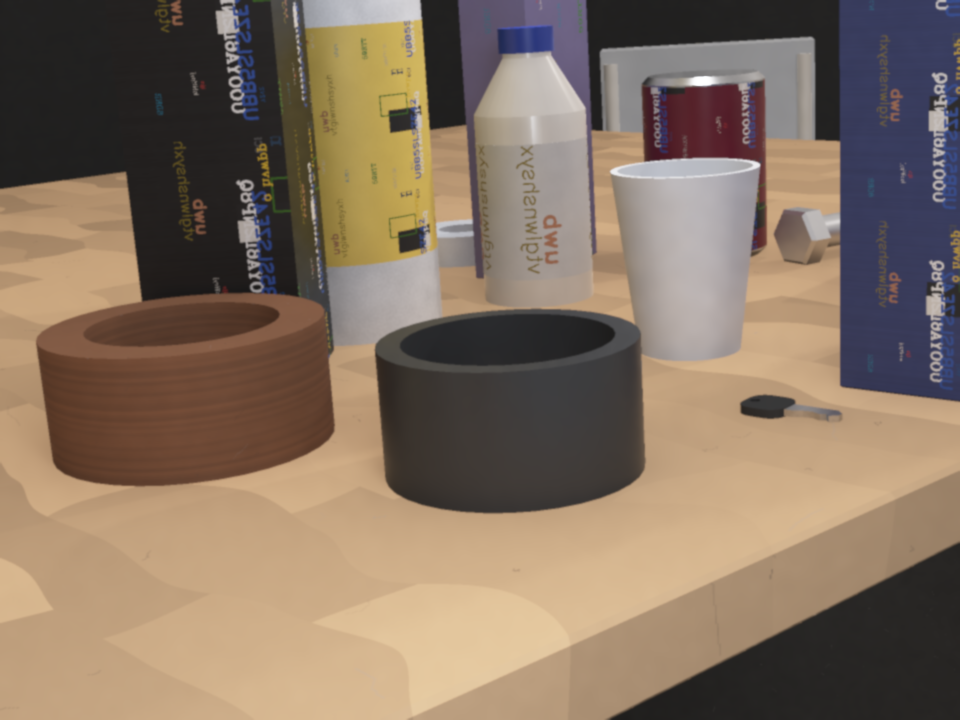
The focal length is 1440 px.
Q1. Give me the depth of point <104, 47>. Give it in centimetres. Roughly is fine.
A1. about 331 cm

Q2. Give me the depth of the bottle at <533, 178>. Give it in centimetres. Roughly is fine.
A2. about 76 cm

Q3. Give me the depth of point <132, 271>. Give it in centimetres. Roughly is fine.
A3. about 97 cm

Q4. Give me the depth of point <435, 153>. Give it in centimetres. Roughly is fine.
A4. about 157 cm

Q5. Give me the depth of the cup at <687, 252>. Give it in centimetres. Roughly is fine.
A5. about 63 cm

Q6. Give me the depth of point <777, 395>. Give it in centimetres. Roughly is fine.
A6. about 59 cm

